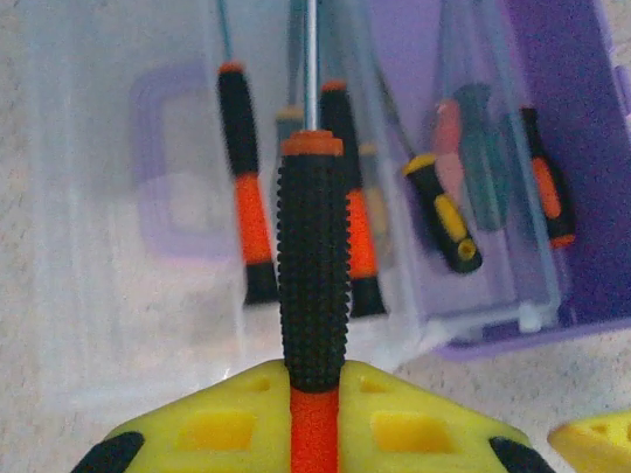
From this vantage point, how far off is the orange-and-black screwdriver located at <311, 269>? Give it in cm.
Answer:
~7.7 cm
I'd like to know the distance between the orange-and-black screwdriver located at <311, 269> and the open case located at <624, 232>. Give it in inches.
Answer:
~10.6 in
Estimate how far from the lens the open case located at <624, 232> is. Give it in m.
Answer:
~0.272 m
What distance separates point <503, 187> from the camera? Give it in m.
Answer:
~0.294 m
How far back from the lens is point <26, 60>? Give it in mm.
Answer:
~273 mm
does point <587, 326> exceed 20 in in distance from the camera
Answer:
no
